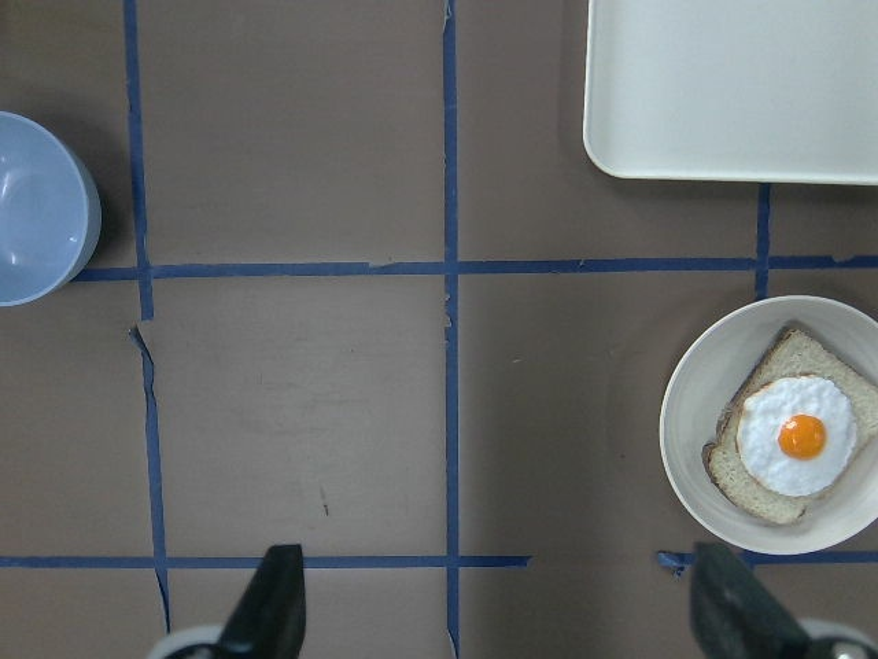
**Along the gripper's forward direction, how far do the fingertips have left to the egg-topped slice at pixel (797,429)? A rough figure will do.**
0.31 m

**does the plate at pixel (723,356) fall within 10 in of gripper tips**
no

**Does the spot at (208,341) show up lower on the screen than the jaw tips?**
no

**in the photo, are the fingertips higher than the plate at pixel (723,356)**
no

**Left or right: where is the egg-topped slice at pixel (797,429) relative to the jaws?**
right

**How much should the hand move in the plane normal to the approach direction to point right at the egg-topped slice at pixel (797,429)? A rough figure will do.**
0.25 m right and 0.05 m down

